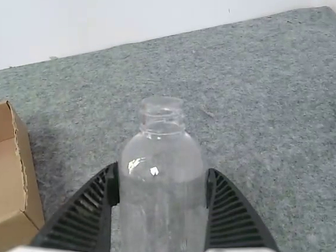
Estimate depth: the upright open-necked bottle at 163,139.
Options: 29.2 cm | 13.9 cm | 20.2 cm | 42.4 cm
13.9 cm
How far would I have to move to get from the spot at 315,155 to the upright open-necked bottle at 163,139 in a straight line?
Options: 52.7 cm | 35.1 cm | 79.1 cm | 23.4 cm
23.4 cm
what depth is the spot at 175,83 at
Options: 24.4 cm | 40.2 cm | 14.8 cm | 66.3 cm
40.2 cm
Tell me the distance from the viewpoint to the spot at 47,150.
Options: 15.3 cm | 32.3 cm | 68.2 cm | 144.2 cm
32.3 cm
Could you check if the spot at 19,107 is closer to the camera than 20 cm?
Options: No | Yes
No
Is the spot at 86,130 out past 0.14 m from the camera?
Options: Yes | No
Yes
